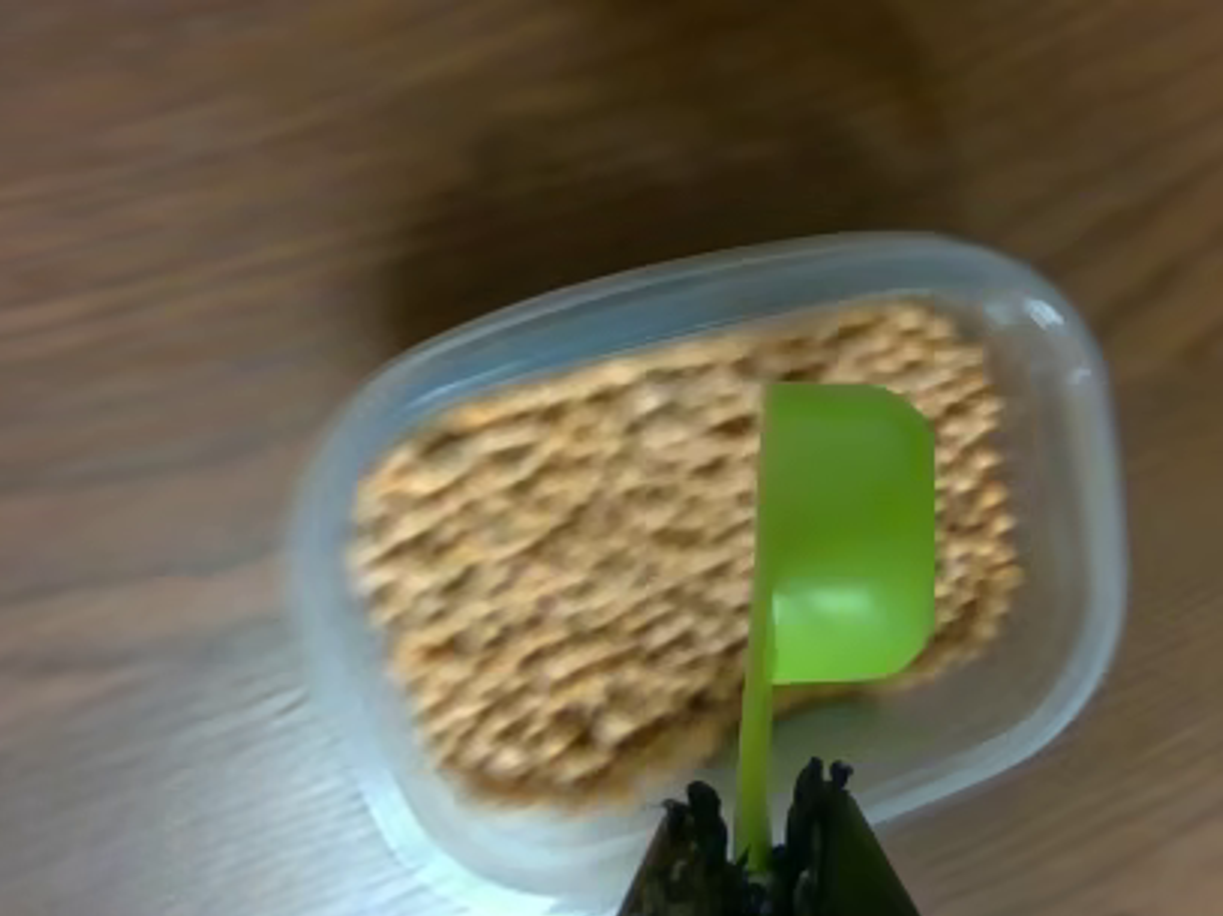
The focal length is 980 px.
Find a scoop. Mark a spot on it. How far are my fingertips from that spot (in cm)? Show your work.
Where the fingertips would meet: pixel (731, 893), depth ≈ 9.5 cm
Scoop: pixel (845, 467), depth ≈ 11.9 cm
Forward = object depth - fingertip depth = 11.9 - 9.5 = 2.4 cm
Right of the fingertips ≈ 1.4 cm
Down from the fingertips ≈ -4.3 cm
Straight-line distance = sqrt(forward^2 + right^2 + down^2) = sqrt(2.4^2 + 1.4^2 + (-4.3)^2) = 5.1 cm
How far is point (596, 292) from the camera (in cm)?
17.3
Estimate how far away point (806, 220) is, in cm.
24.5
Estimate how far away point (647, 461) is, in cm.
19.7
